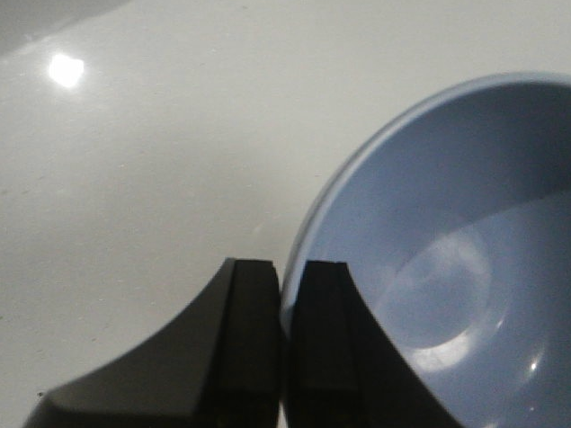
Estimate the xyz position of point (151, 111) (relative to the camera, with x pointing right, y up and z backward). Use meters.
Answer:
(-0.095, 0.073, -0.312)

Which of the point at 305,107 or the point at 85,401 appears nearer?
the point at 85,401

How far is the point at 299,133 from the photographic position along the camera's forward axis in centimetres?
32.4

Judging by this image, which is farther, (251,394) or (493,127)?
(493,127)

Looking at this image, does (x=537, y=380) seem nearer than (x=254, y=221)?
Yes

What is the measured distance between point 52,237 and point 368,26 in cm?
27.4

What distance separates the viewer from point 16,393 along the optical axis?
0.946 ft

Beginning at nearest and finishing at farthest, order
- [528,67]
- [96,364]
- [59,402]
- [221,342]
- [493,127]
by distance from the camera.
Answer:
[59,402], [221,342], [493,127], [96,364], [528,67]

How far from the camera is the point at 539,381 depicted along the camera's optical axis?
0.533 feet

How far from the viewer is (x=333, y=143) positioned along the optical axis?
326mm

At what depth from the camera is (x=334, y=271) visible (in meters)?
0.11

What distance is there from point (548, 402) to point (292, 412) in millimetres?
125

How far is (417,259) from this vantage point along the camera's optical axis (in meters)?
0.16

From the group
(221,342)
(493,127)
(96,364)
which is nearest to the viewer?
(221,342)

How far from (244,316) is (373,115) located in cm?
26.8

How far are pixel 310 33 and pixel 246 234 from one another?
159 mm

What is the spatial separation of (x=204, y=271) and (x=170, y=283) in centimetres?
2.4

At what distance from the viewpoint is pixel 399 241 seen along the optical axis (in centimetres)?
15.8

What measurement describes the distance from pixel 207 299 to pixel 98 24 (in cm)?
29.3

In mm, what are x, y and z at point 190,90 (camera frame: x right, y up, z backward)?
(-69, 90, -317)

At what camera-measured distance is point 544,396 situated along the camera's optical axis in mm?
161

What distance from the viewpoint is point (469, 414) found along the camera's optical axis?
16.2 centimetres

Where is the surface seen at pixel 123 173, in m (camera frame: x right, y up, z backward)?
(-0.112, 0.028, -0.306)
